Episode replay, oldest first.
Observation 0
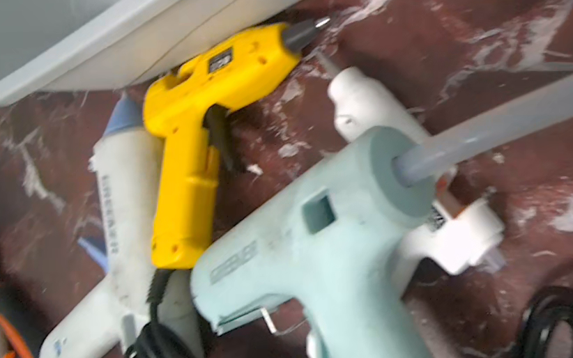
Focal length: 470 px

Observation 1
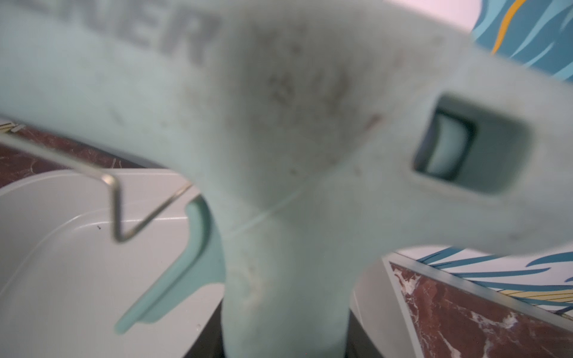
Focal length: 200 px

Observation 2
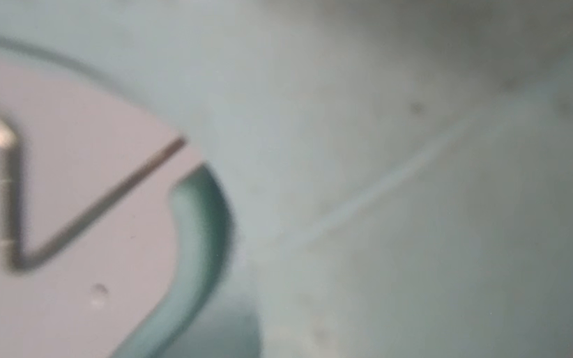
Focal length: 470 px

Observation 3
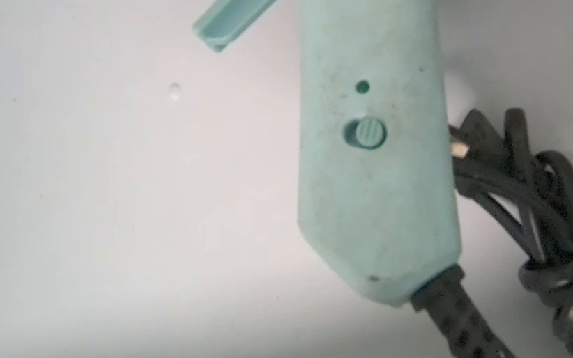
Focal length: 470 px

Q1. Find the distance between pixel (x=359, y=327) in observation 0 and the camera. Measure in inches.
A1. 7.3 inches

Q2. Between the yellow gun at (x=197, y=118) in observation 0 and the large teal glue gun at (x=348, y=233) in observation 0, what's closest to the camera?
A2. The large teal glue gun

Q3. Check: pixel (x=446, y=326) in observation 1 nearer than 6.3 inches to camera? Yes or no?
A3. No

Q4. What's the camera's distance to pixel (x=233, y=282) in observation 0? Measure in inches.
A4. 9.3 inches

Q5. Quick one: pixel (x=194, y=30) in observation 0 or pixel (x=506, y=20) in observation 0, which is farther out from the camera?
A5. Pixel (x=194, y=30) in observation 0

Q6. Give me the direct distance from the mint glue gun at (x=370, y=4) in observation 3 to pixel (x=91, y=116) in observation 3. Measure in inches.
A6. 5.7 inches

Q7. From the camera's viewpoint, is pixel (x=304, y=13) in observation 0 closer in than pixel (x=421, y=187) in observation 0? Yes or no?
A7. No

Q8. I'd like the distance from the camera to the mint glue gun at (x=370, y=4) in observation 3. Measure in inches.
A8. 4.2 inches

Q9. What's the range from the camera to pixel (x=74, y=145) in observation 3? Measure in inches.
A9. 8.6 inches

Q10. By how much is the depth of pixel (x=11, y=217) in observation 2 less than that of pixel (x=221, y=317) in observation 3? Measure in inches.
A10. 1.4 inches

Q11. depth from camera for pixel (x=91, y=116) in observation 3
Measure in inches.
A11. 8.4 inches

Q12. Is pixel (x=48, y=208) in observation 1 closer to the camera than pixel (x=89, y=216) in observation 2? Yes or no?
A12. No

